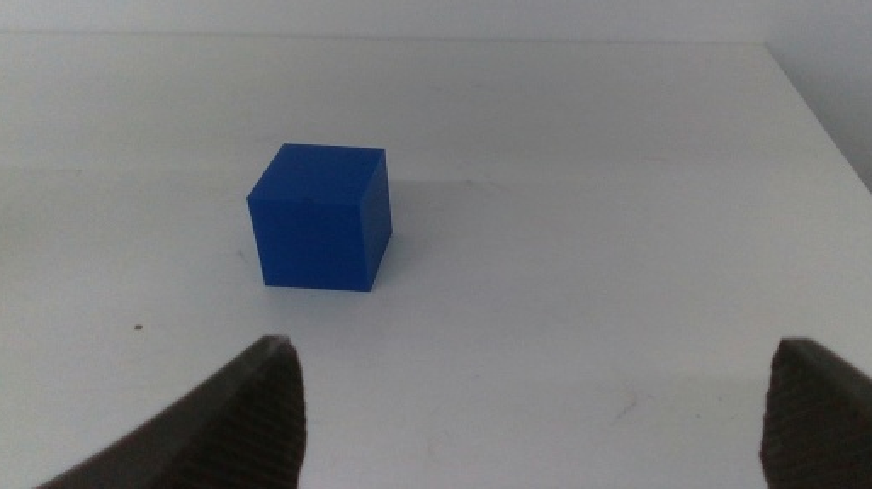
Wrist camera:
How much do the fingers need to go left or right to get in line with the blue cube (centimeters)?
Left: 8.5 centimetres
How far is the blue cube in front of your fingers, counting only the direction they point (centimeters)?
21.4 centimetres
